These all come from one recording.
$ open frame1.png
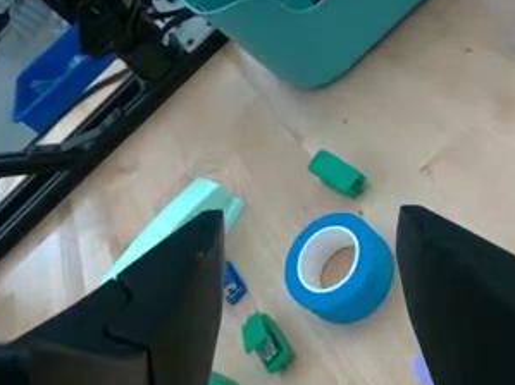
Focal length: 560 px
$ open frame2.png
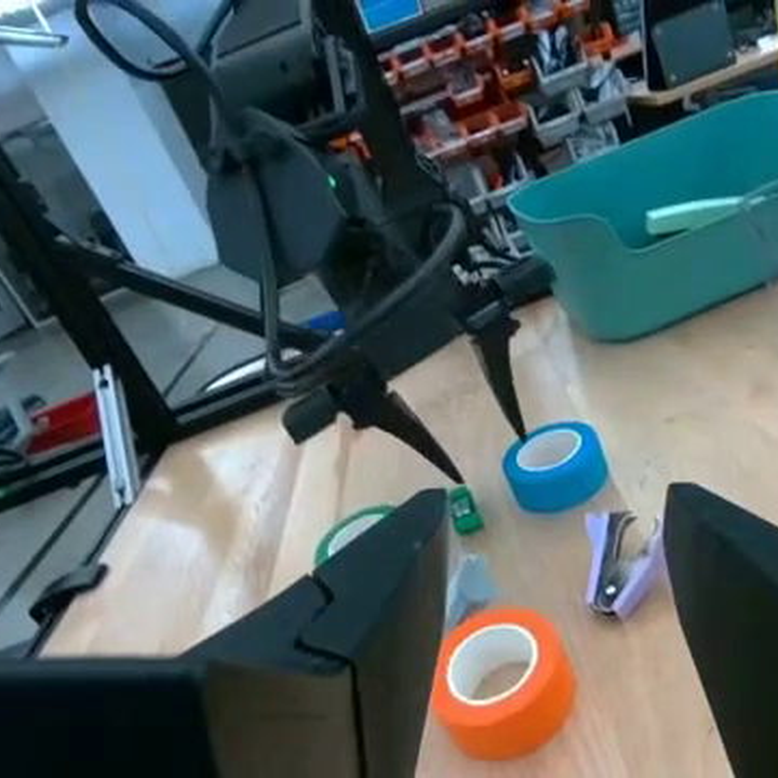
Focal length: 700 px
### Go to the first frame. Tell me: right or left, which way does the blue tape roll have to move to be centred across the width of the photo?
Left

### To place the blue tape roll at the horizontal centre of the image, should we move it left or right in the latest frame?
Left

